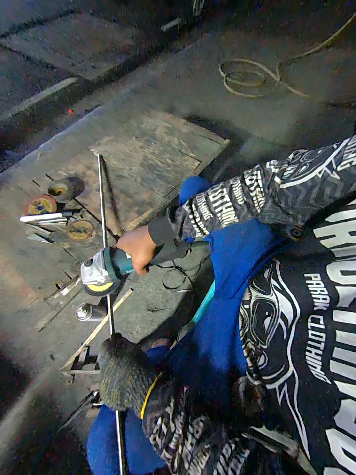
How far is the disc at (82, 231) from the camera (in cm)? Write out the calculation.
Opposite edges: (68, 230), (94, 230)
Physical span ≈ 8.1 cm
Span in the image = 94 - 68 = 26 px
Focal length ≈ 170 px
Depth = focal length × physical span / span in the image = 170 × 8.1 / 26 = 53.0 cm
